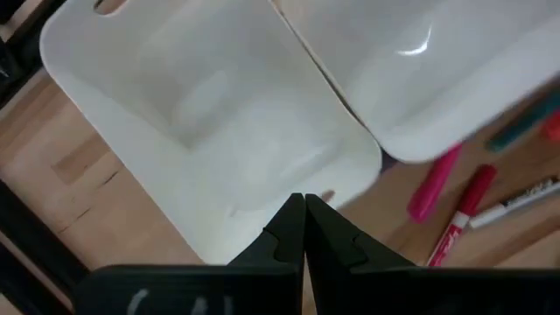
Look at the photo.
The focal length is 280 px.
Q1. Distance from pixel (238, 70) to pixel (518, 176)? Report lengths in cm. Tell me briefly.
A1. Pixel (518, 176) and pixel (238, 70) sit about 26.1 cm from each other.

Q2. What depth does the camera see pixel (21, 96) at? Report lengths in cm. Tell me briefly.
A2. The depth of pixel (21, 96) is 26.4 cm.

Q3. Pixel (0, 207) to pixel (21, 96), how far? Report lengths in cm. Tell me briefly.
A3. A string stretched from pixel (0, 207) to pixel (21, 96) would measure 11.1 cm.

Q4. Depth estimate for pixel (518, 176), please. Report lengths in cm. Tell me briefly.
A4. The estimated depth of pixel (518, 176) from the camera is 24.5 cm.

